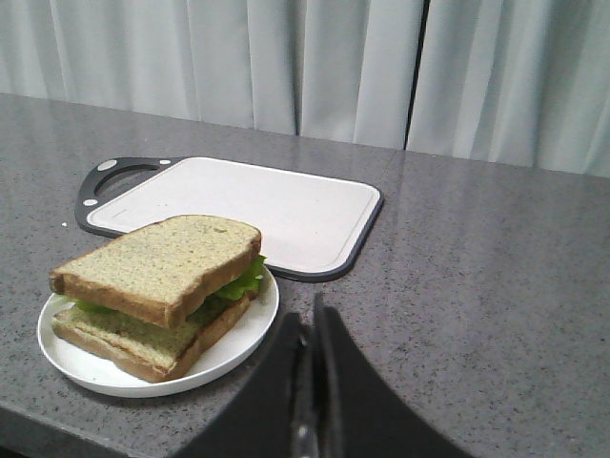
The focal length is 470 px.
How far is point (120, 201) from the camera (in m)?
0.574
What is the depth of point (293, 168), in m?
0.707
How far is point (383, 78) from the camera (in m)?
0.760
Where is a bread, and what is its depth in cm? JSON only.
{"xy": [155, 272], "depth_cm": 33.7}
